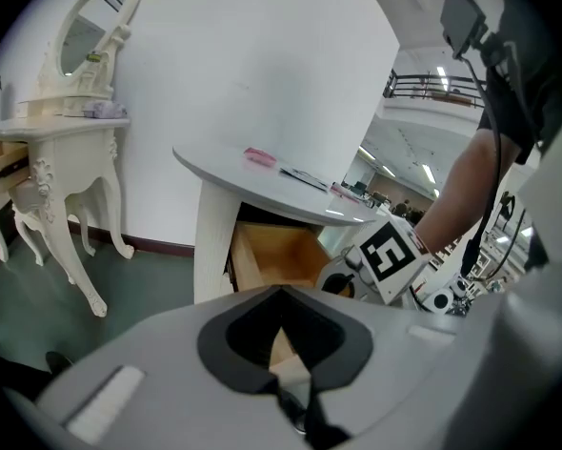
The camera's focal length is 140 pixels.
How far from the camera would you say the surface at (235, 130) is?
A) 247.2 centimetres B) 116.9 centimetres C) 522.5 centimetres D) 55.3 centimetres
D
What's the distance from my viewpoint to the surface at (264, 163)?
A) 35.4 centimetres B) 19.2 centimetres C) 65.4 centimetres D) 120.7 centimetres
A
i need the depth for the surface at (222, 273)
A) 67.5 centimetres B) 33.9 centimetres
B
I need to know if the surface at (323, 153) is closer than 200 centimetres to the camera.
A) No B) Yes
B
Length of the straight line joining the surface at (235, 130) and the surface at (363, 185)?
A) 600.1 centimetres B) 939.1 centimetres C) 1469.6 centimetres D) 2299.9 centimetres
A
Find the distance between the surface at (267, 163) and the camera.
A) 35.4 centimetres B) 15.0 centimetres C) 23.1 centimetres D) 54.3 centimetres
A
